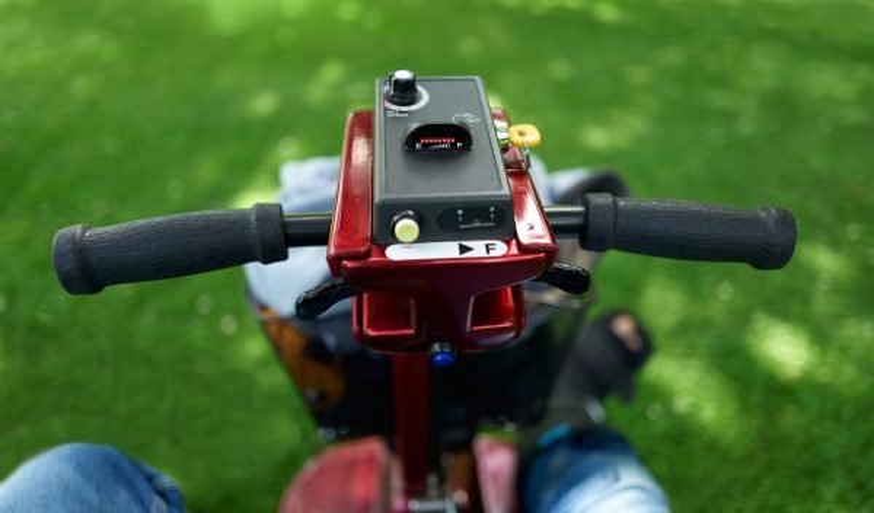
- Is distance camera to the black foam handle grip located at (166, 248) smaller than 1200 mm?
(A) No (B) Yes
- (B) Yes
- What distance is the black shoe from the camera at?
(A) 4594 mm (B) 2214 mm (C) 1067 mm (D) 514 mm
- (C) 1067 mm
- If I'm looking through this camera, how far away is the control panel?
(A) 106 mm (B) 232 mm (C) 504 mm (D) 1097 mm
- (C) 504 mm
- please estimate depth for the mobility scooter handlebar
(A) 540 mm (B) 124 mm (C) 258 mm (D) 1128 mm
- (A) 540 mm
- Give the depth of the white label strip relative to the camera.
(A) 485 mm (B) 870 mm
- (A) 485 mm
